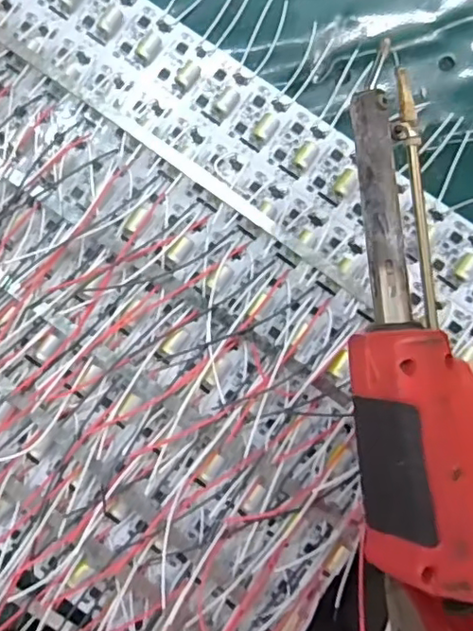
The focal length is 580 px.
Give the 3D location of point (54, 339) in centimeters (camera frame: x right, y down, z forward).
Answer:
(-8.3, 1.0, 25.8)

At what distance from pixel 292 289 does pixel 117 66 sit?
0.135 metres

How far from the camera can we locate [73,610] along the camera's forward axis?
0.268 metres

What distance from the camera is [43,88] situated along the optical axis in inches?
10.09

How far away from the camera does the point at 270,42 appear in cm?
26.2

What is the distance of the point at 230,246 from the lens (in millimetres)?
268

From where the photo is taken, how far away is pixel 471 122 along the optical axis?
278mm

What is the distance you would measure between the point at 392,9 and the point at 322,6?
3.4 cm

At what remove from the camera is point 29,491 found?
263 millimetres

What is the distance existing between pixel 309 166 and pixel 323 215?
24mm

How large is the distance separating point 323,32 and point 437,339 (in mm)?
161

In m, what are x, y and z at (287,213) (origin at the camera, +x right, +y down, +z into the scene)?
(0.023, -0.049, 0.271)

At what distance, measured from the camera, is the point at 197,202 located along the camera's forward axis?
267 millimetres

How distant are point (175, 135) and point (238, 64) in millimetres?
46

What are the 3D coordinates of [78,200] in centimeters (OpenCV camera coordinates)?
(-7.5, -5.5, 26.3)

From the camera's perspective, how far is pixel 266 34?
0.859 feet

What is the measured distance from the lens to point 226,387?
27.3 cm

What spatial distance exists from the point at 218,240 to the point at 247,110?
2.54 inches
